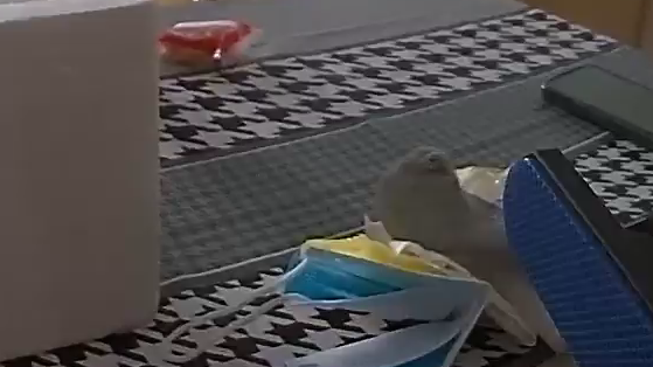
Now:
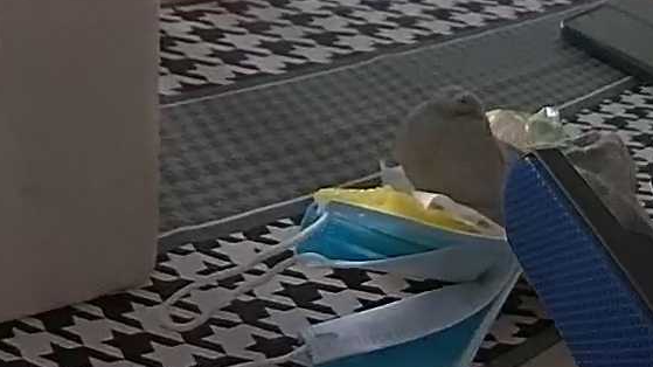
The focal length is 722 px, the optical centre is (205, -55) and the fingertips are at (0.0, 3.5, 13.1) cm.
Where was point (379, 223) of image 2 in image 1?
[354, 268]
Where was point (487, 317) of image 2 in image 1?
[452, 350]
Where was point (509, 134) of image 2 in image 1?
[480, 189]
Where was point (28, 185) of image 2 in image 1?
[44, 232]
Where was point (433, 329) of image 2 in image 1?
[403, 360]
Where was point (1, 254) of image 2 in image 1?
[21, 293]
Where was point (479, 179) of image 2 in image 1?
[450, 228]
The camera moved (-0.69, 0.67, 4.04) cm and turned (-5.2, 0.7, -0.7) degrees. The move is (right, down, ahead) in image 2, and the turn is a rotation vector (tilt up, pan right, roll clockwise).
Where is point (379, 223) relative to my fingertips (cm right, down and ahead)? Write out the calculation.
In image 1: (354, 268)
Lens distortion: large, but it mostly cancels out here
Without the rotation = (354, 268) rotated by (5.2, -0.7, 0.7) degrees = (336, 193)
Shift in x = 336 - 379 = -43 px
Pixels from centre = 336 - 205 = 131 px
Depth = (focal length × move right - pixels from centre × move ahead) / shift = (722 × (-0.69) - 131 × 4.04) / (-43) = (-498.18 - 529.24) / (-43) = -1027.42 / (-43) = 23.9 cm
Right of the camera ≈ 6.2 cm
Down from the camera ≈ 10.0 cm
From the fingertips = (right, down, depth) - fingertips = (6.2, 10.0, 23.9) - (0.0, 3.5, 13.1) = (6.2, 6.5, 10.8) cm
Between the fingers? no
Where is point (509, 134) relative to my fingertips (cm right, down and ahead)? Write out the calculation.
In image 1: (480, 189)
Lens distortion: large, but it mostly cancels out here
Without the rotation = (480, 189) rotated by (5.2, -0.7, 0.7) degrees = (460, 120)
Shift in x = 460 - 509 = -49 px
Pixels from centre = 460 - 205 = 255 px
Depth = (focal length × move right - pixels from centre × move ahead) / shift = (722 × (-0.69) - 255 × 4.04) / (-49) = (-498.18 - 1030.2) / (-49) = -1528.38 / (-49) = 31.2 cm
Right of the camera ≈ 14.4 cm
Down from the camera ≈ 9.0 cm
From the fingertips = (right, down, depth) - fingertips = (14.4, 9.0, 31.2) - (0.0, 3.5, 13.1) = (14.4, 5.5, 18.1) cm
Between the fingers? no
